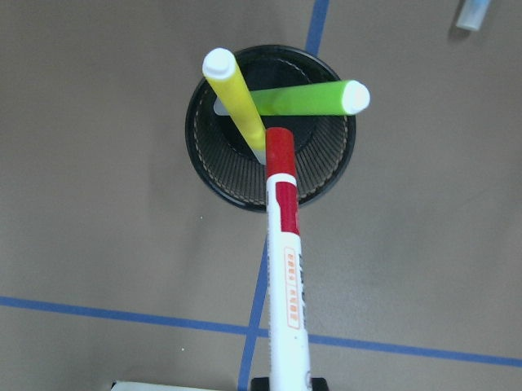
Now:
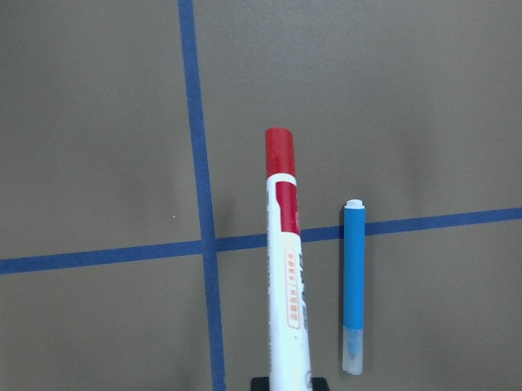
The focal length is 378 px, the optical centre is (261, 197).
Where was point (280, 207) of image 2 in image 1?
moved
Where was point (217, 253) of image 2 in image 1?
out of view
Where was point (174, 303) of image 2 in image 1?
out of view
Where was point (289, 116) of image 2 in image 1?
out of view
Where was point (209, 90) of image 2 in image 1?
out of view
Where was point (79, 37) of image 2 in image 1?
out of view
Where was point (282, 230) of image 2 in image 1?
moved
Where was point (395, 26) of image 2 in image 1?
out of view
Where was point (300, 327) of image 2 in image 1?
moved
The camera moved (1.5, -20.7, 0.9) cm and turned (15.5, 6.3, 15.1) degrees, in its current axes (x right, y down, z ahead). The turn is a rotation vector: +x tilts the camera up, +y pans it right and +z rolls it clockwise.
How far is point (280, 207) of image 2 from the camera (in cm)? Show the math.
Match in image 1: it moved, so can't triangulate
Estimated depth ≈ 15.9 cm
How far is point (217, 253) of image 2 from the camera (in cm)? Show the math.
Match in image 1: out of view, so can't triangulate
Estimated depth ≈ 27.8 cm
